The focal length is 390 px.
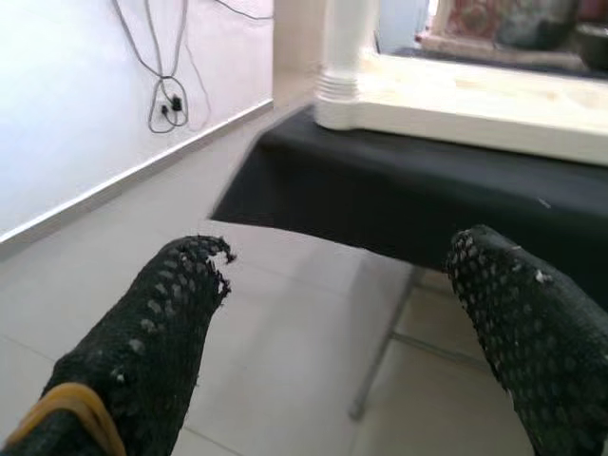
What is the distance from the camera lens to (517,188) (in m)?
0.354

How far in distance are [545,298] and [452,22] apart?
1454 mm

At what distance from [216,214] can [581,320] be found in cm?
43.6

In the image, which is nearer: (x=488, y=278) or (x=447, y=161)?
(x=488, y=278)

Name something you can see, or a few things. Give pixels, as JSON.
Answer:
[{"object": "white table", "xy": [427, 89]}]

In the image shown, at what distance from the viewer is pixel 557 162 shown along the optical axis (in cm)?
40.9

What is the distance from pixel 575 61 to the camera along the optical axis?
115.3 cm

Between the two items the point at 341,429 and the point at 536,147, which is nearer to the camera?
the point at 536,147

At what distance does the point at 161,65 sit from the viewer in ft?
5.463

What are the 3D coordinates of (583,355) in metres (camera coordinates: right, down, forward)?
(0.044, 0.021, 0.061)

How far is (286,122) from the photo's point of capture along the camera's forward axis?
0.472 m

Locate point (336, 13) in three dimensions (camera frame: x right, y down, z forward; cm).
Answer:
(3.2, -20.8, 38.1)

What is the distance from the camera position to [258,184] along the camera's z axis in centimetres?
44.1

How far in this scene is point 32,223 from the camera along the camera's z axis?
1354 mm

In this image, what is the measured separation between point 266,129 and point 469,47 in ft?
3.617

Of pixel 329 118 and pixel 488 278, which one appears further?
pixel 329 118

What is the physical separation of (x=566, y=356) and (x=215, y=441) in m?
0.943

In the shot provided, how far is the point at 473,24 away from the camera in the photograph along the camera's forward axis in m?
1.246
